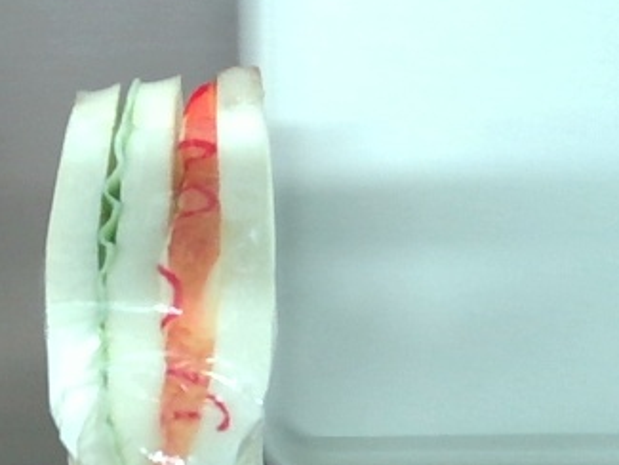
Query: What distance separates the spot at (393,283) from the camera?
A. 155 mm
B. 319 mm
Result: B. 319 mm
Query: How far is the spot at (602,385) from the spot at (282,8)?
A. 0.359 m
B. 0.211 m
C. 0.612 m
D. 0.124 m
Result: B. 0.211 m
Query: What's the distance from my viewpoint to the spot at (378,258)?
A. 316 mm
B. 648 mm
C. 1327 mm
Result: A. 316 mm
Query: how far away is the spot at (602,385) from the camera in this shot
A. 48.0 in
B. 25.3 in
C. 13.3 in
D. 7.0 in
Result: C. 13.3 in
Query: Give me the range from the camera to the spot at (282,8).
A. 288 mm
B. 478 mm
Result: A. 288 mm
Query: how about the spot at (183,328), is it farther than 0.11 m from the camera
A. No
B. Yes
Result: B. Yes
